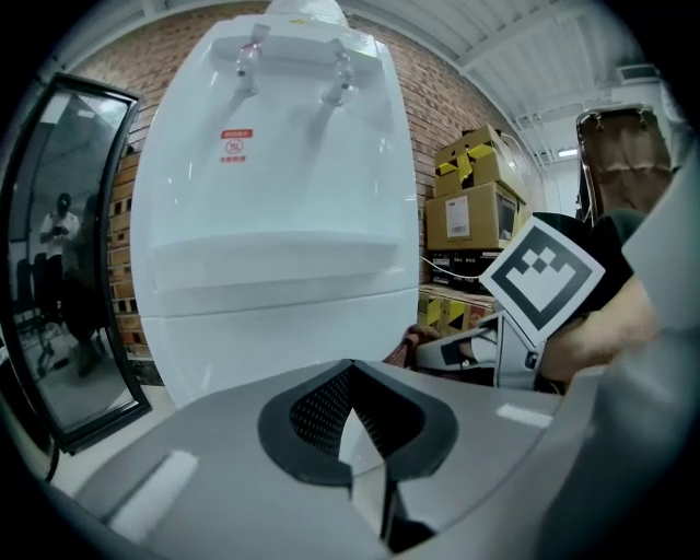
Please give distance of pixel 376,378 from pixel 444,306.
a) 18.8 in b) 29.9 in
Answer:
a) 18.8 in
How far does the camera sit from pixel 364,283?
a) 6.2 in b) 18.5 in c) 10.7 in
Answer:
a) 6.2 in
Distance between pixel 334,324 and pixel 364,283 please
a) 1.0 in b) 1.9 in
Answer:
b) 1.9 in
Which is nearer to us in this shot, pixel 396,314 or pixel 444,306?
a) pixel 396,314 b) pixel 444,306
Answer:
a) pixel 396,314
